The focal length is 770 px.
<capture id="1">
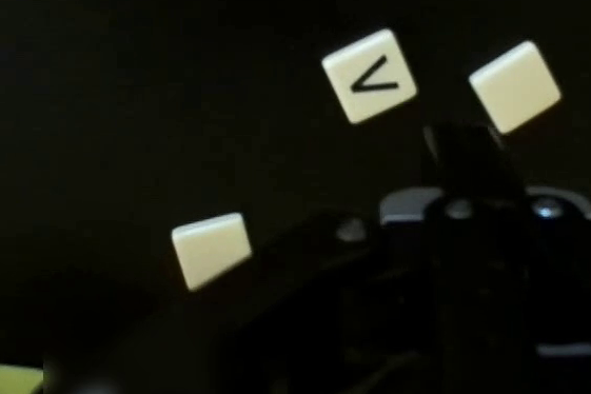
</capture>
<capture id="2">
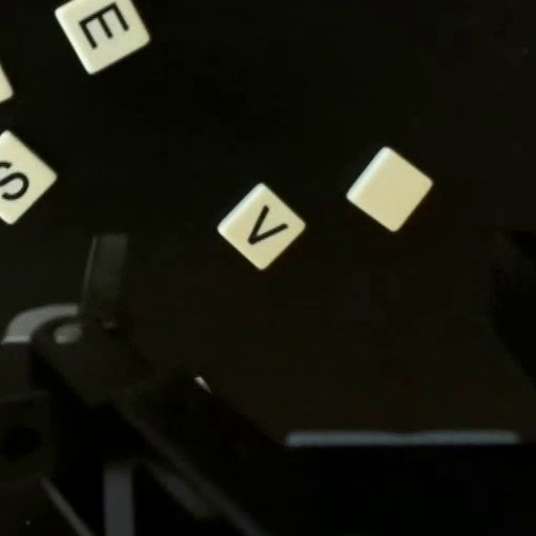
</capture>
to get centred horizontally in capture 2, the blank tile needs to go left.
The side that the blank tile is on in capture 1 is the right.
